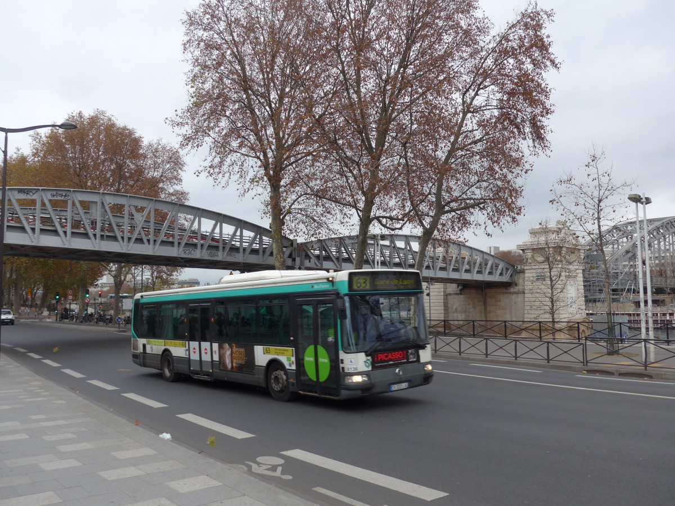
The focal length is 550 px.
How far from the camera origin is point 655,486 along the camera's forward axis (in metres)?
5.69

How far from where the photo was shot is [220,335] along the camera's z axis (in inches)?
520

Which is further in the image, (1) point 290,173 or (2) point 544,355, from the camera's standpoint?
(1) point 290,173

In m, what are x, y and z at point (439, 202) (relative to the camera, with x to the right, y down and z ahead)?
(4.95, -2.47, 26.72)

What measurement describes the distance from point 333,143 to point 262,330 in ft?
53.6

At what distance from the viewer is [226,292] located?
13.1m

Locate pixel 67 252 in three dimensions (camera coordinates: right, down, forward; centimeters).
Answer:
(-1524, -2, 3106)

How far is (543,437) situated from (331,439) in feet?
9.97

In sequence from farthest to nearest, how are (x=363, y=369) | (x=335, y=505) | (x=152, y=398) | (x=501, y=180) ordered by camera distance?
(x=501, y=180) > (x=152, y=398) > (x=363, y=369) > (x=335, y=505)

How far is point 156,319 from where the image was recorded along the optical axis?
1588cm

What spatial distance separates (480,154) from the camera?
26141mm

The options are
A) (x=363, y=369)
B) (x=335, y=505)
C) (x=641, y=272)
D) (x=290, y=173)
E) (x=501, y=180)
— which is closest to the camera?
(x=335, y=505)

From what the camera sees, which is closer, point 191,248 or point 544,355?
point 544,355

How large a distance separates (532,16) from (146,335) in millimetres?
20929

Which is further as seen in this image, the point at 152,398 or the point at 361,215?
the point at 361,215

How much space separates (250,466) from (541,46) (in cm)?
2352

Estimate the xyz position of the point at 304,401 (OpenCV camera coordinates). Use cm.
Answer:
(-68, 306, 1133)

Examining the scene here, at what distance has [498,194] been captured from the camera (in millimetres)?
25672

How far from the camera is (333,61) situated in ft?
90.0

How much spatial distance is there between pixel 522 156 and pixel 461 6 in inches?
291

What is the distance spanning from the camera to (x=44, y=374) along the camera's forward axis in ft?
55.4

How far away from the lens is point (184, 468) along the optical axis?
6.21 meters

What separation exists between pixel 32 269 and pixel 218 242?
35.4 meters
